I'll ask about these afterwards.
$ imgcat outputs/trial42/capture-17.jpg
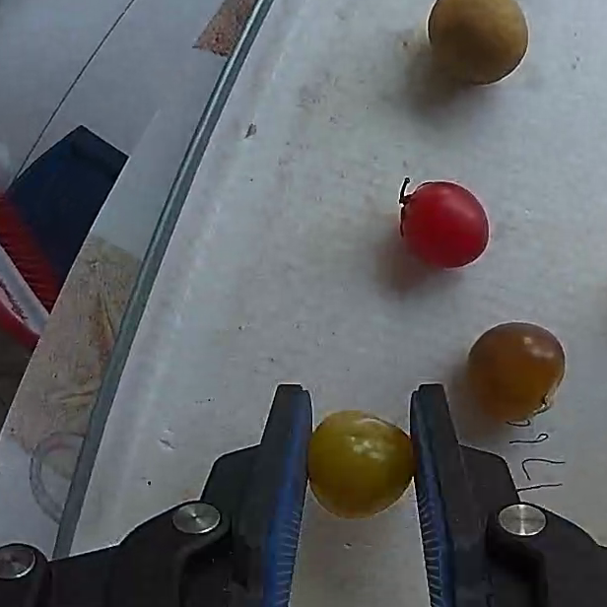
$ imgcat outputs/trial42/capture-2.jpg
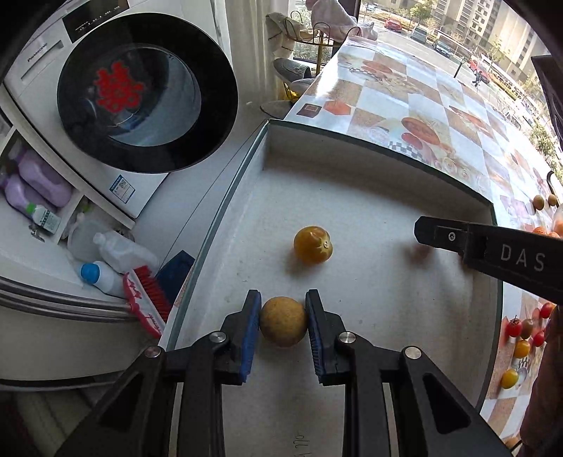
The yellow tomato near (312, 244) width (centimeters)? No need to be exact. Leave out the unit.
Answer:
2
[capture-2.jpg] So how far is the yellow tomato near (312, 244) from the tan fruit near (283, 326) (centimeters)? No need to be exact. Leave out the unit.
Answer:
5
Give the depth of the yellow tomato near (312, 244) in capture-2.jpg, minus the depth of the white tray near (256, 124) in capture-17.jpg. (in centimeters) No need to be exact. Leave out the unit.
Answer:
-4
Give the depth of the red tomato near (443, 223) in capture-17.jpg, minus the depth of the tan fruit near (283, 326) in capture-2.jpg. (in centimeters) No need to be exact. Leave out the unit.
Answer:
4
